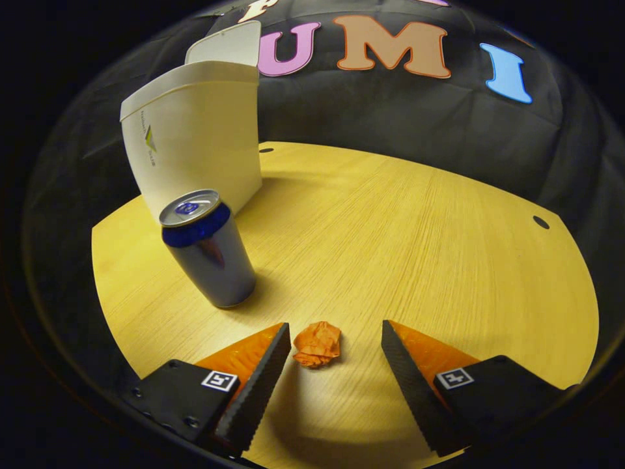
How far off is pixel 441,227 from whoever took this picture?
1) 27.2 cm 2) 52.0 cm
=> 1)
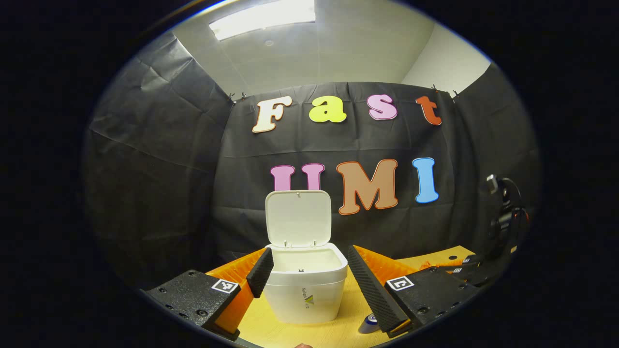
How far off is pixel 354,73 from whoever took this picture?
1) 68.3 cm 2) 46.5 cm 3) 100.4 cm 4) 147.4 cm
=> 4)
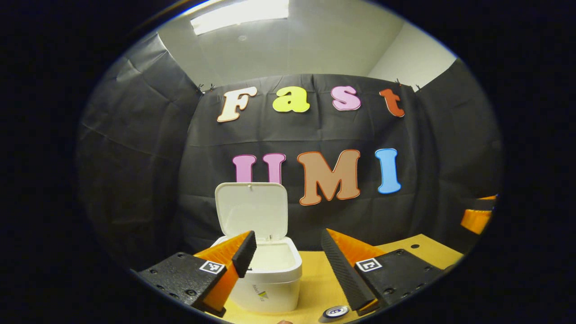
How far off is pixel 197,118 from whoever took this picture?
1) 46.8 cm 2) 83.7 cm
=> 2)
